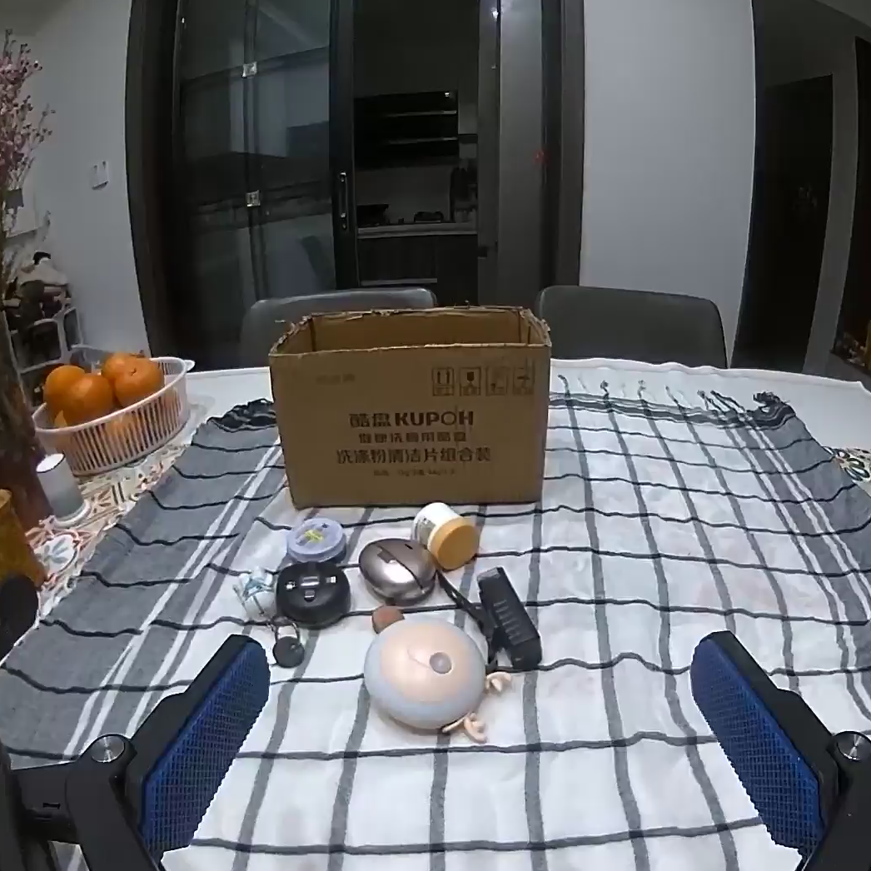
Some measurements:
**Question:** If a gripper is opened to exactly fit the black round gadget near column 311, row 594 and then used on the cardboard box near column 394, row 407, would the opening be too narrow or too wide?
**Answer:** too narrow

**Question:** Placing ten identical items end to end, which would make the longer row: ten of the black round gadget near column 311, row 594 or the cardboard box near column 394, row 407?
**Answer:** the cardboard box

